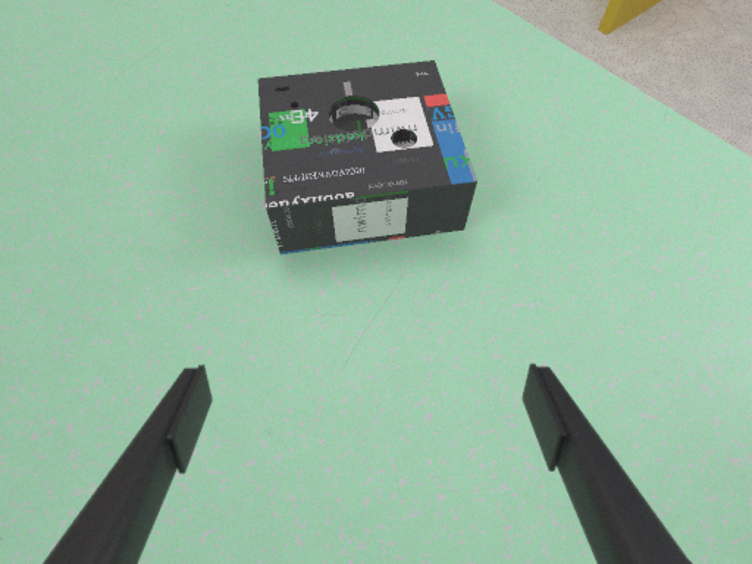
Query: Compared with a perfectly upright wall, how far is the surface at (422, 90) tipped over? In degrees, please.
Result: 90°
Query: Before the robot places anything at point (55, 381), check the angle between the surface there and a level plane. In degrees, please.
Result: 0°
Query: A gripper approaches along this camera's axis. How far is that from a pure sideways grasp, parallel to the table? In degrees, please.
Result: 60°
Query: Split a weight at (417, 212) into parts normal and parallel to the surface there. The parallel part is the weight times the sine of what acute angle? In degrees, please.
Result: 90°
